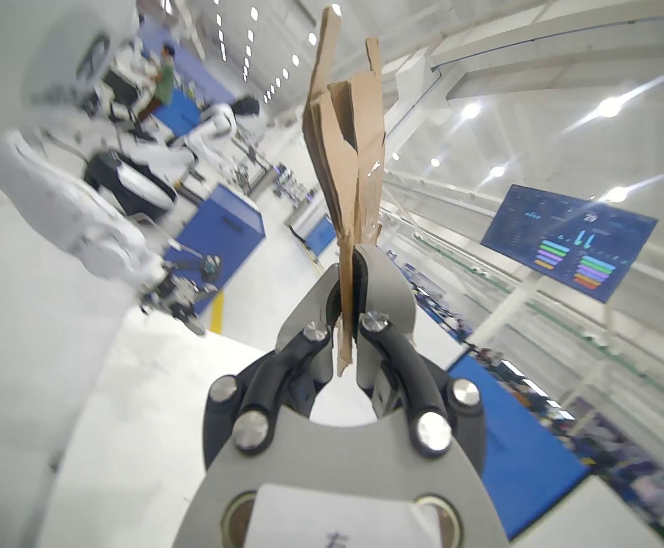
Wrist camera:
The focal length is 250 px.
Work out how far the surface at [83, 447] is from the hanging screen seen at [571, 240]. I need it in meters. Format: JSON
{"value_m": 3.64}
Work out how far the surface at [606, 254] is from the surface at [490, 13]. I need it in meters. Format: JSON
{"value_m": 3.27}
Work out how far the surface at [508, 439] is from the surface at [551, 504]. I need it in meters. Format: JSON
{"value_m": 0.56}
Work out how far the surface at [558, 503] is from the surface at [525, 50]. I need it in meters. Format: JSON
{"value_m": 5.02}
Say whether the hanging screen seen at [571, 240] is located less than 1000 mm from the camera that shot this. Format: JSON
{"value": false}
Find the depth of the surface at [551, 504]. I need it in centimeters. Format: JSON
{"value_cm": 182}
